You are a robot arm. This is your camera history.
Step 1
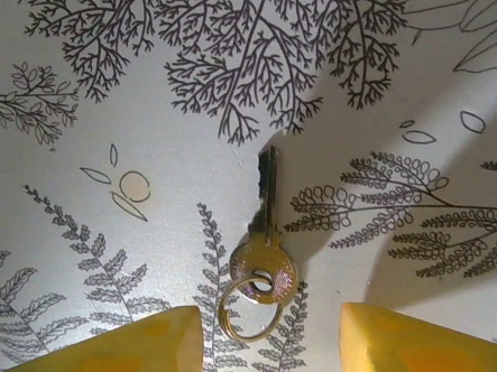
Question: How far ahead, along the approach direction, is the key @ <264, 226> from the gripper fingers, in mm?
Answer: roughly 11 mm

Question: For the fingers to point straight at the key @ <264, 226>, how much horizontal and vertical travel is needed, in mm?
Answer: left: 1 mm, then up: 18 mm

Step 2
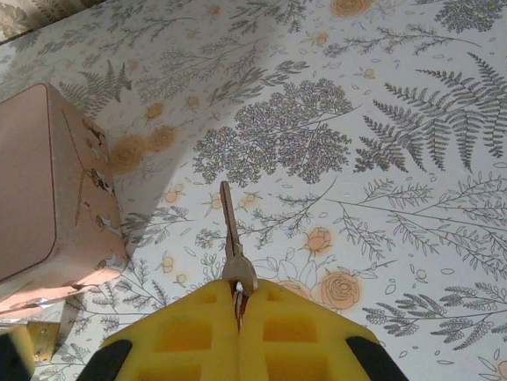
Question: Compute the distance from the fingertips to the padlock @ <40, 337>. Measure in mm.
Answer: roughly 275 mm

